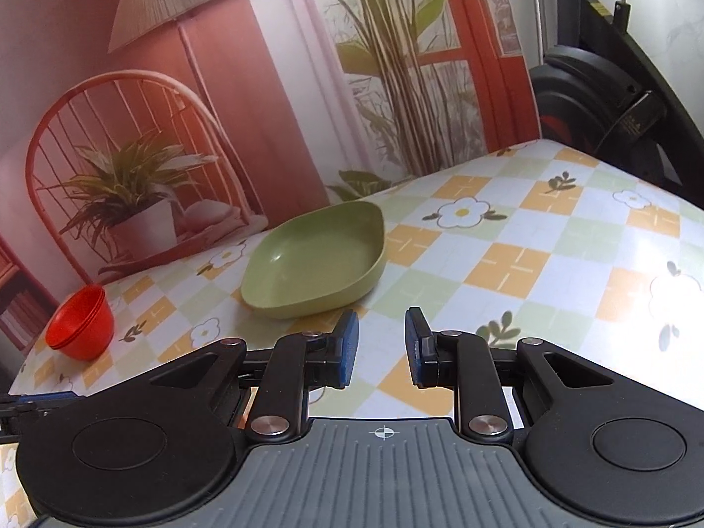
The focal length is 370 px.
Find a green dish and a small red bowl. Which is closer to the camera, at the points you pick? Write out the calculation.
Green dish: at (321, 260), depth: about 39.0 cm
Small red bowl: at (81, 327), depth: about 32.7 cm
Compare the depths: 32.7 < 39.0
Closer to the camera: small red bowl
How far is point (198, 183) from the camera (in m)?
0.566
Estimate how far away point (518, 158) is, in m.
0.445
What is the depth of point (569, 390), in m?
0.062
